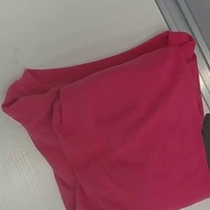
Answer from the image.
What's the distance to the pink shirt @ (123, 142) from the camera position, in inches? 16.7 in
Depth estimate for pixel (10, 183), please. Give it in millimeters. 451 mm
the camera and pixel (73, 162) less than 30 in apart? yes
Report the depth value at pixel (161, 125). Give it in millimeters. 428 mm
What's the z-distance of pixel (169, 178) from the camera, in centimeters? 42.8 cm
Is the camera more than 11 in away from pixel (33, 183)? yes
